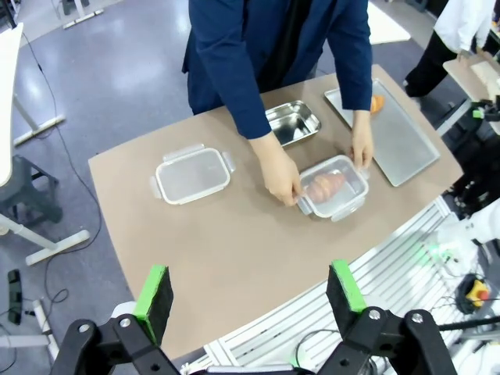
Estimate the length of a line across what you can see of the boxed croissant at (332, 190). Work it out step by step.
Real span ≈ 16.1 cm
Opposite edges: (319, 163), (345, 215)
Apparent span = √((345 − 319)² + (215 − 163)²) = 58 px
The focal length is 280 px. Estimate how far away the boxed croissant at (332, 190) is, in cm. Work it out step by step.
Depth = focal length × real span / apparent span = 280 × 16.1 / 58 = 77.7 cm
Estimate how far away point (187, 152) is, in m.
0.779
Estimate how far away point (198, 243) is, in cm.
68.9
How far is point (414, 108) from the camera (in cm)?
99.5
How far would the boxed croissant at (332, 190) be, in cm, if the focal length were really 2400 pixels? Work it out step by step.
Depth = focal length × real span / apparent span = 2400 × 16.1 / 58 = 666.2 cm
